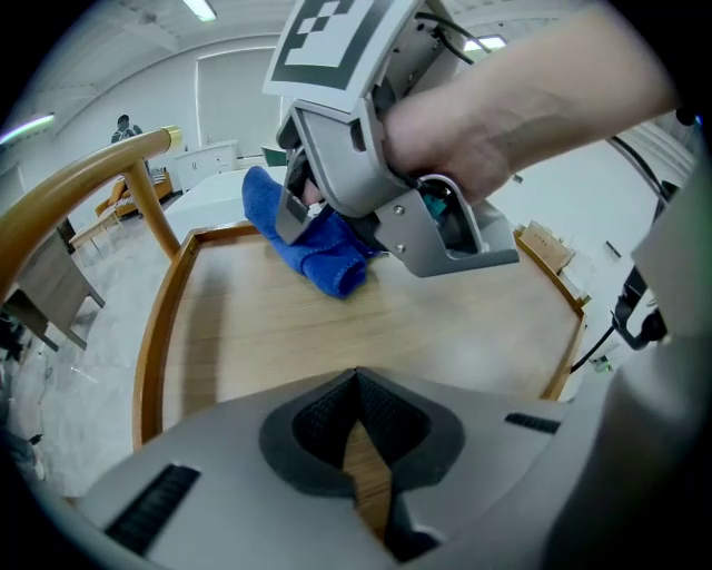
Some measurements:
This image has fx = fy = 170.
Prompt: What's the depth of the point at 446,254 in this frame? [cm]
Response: 9.3 cm

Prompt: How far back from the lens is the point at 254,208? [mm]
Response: 151 mm

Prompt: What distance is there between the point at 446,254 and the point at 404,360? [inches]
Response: 3.2 in

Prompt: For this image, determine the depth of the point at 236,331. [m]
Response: 0.110 m

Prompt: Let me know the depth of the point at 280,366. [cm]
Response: 10.1 cm

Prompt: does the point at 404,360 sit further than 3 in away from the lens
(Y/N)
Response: Y

